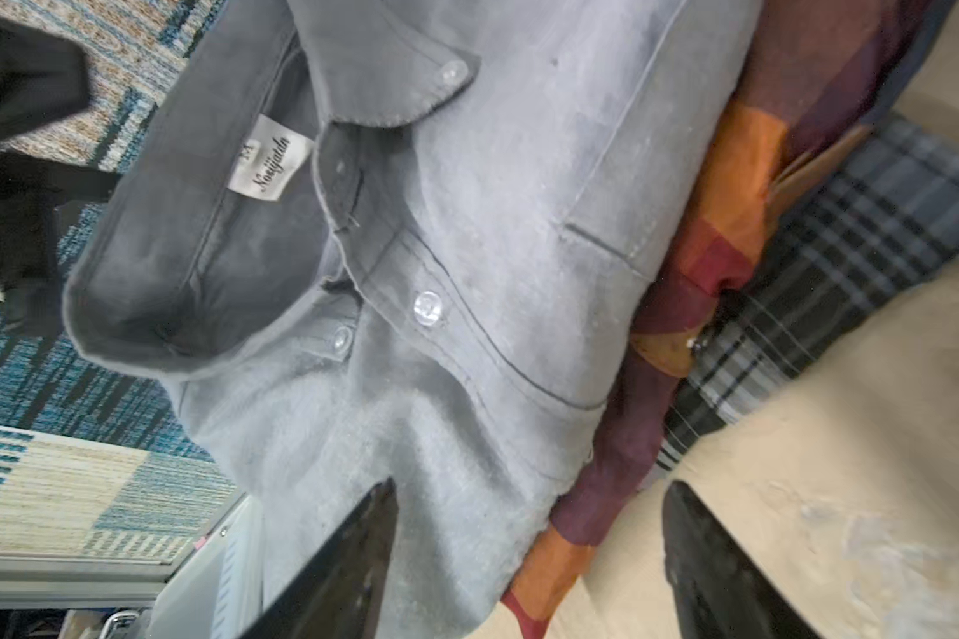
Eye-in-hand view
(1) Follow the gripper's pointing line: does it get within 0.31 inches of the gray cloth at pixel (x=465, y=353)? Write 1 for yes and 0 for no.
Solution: 0
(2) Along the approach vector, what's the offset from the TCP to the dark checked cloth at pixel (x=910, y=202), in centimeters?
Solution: ~7 centimeters.
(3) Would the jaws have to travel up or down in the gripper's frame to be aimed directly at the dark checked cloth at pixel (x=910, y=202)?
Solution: Up.
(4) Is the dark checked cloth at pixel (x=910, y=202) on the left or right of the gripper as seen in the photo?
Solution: Right.
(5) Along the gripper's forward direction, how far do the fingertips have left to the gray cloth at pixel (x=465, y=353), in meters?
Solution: ~0.05 meters.
